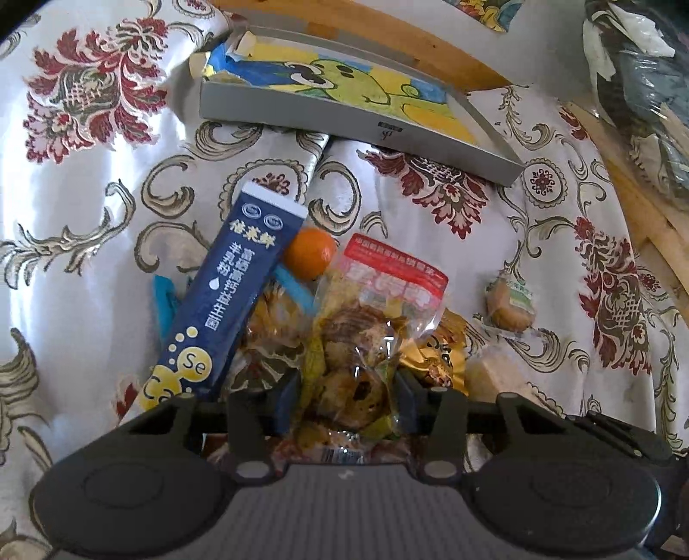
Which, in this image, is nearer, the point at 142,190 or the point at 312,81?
the point at 142,190

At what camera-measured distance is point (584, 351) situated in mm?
232

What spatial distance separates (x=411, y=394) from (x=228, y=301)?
3.96 inches

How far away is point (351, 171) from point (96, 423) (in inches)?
9.95

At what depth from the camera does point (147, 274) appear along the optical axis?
16.6 centimetres

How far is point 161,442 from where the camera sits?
0.062 m

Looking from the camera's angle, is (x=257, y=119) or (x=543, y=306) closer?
(x=257, y=119)

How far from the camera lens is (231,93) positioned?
0.678ft

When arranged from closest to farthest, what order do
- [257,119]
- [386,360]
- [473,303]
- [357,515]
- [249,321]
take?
[357,515] < [386,360] < [249,321] < [257,119] < [473,303]

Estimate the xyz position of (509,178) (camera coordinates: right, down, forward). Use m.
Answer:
(0.192, -0.143, 0.325)

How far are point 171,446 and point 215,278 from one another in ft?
0.357

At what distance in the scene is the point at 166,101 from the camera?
0.205m

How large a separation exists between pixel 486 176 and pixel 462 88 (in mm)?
287

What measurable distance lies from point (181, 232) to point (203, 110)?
0.396 ft

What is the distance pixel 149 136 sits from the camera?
0.647 ft

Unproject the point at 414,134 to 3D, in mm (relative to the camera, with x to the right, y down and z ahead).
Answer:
(63, -153, 264)

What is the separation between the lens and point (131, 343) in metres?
0.142

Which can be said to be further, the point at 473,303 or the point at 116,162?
the point at 473,303

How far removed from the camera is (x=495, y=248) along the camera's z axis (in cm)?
29.8

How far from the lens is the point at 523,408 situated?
83 millimetres

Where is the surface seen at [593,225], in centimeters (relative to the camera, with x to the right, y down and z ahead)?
(30.1, -9.0, 29.8)

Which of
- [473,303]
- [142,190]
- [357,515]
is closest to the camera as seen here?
[357,515]

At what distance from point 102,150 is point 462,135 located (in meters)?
0.414
